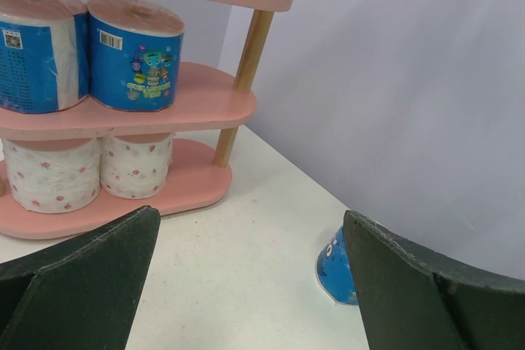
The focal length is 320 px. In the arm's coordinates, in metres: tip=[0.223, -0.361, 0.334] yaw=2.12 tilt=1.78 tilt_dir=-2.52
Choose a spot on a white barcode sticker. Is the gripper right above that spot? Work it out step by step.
White barcode sticker: at (112, 40)
Spot straight below the gripper: below the picture
Offset right in the picture ≈ -0.152 m
Offset up in the picture ≈ 0.246 m
Picture right, in the arm's axes = (cos(yaw), sin(yaw)) = (cos(2.12), sin(2.12)) = (-0.522, 0.853)
Picture up, in the arm's axes = (-sin(yaw), cos(yaw)) = (-0.853, -0.522)
Move = offset right * picture right + offset up * picture up = -0.152 * (-0.522, 0.853) + 0.246 * (-0.853, -0.522) = (-0.130, -0.258) m
New position = tip + move = (0.223, -0.361) + (-0.130, -0.258) = (0.093, -0.619) m
Length of the move = sqrt((-0.130)^2 + (-0.258)^2) = 0.289 m
Lined up (within 0.02 m)? 0.289 >= 0.02, so no
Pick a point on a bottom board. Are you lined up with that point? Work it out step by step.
Bottom board: at (198, 182)
Spot straight below the gripper: below the picture
Offset right in the picture ≈ -0.024 m
Offset up in the picture ≈ 0.342 m
Picture right, in the arm's axes = (cos(yaw), sin(yaw)) = (cos(2.12), sin(2.12)) = (-0.522, 0.853)
Picture up, in the arm's axes = (-sin(yaw), cos(yaw)) = (-0.853, -0.522)
Move = offset right * picture right + offset up * picture up = -0.024 * (-0.522, 0.853) + 0.342 * (-0.853, -0.522) = (-0.279, -0.199) m
New position = tip + move = (0.223, -0.361) + (-0.279, -0.199) = (-0.056, -0.560) m
Length of the move = sqrt((-0.279)^2 + (-0.199)^2) = 0.343 m
Lined up (within 0.02 m)? 0.343 >= 0.02, so no
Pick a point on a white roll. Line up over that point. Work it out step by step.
White roll: at (54, 174)
Spot straight below the gripper: below the picture
Offset right in the picture ≈ -0.203 m
Offset up in the picture ≈ 0.206 m
Picture right, in the arm's axes = (cos(yaw), sin(yaw)) = (cos(2.12), sin(2.12)) = (-0.522, 0.853)
Picture up, in the arm's axes = (-sin(yaw), cos(yaw)) = (-0.853, -0.522)
Move = offset right * picture right + offset up * picture up = -0.203 * (-0.522, 0.853) + 0.206 * (-0.853, -0.522) = (-0.070, -0.281) m
New position = tip + move = (0.223, -0.361) + (-0.070, -0.281) = (0.153, -0.642) m
Length of the move = sqrt((-0.070)^2 + (-0.281)^2) = 0.290 m
Lined up before the move (within 0.02 m)? 0.290 >= 0.02, so no
